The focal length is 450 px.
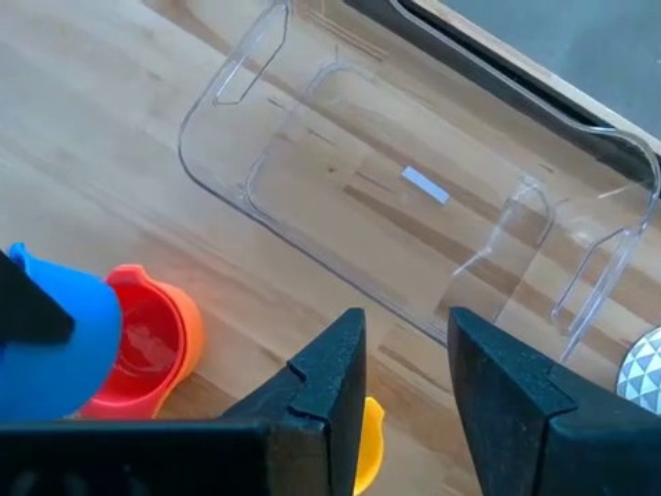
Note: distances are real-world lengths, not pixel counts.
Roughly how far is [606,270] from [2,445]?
40.0cm

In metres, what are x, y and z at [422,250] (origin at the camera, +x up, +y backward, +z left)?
(-0.002, -0.354, -0.074)

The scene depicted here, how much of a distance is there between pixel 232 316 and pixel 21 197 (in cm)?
18.9

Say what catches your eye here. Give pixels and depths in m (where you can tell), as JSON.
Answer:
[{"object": "clear basket", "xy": [430, 193]}, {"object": "orange cup", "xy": [146, 338], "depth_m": 0.328}]

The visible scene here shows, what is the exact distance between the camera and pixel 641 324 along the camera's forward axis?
34.1 centimetres

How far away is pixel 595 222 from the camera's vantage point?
0.351 meters

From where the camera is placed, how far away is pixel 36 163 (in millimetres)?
370

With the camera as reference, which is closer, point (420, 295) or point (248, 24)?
point (420, 295)

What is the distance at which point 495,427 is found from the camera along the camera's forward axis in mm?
74

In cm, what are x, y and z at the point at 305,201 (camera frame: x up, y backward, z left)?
(3.7, -36.1, 1.9)

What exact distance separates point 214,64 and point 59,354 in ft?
0.860

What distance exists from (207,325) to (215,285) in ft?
0.102

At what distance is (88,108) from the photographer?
374 millimetres

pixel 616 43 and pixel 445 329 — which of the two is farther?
pixel 616 43

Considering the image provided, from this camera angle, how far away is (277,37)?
0.376 m

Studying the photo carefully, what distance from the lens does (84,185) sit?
1.204ft

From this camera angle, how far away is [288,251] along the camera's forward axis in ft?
1.171

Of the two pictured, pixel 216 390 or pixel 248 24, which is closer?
pixel 216 390
